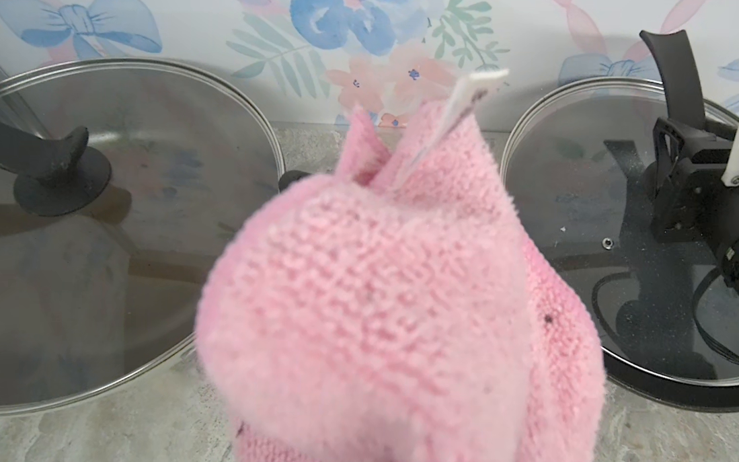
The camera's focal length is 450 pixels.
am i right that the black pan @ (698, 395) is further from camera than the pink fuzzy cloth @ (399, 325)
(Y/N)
Y
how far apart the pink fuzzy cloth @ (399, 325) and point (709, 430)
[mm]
About 448 mm
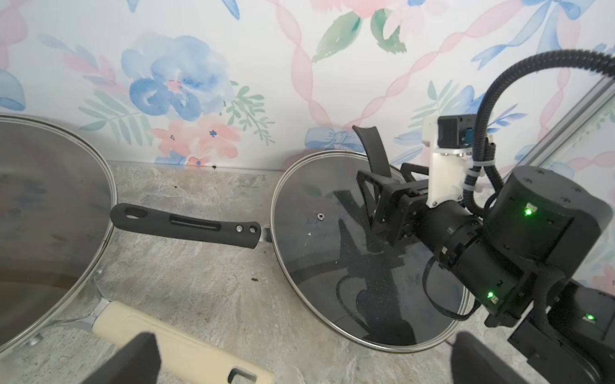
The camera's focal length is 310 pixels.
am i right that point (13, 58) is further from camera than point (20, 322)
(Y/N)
Y
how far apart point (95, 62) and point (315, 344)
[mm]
About 470 mm
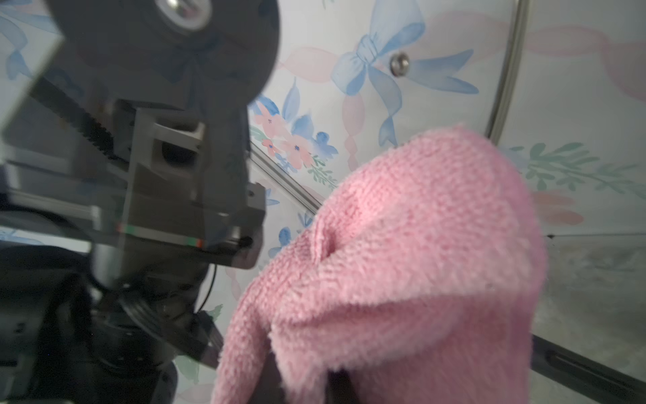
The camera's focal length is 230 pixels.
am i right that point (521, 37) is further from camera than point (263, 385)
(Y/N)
Y
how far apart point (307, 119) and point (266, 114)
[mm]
About 111 mm
